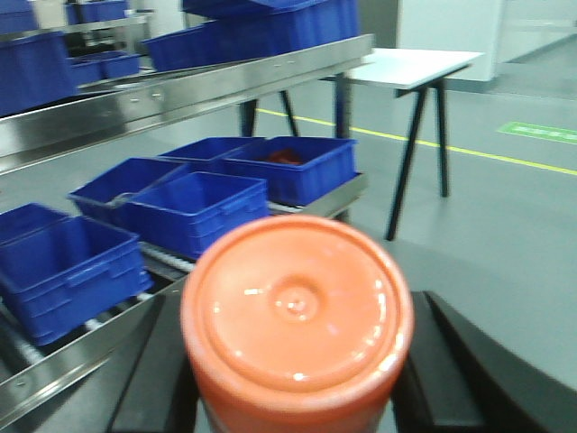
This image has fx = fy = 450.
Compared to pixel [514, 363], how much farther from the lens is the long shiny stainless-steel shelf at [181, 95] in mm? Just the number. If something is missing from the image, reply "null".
924
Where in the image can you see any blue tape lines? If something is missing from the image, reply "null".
null
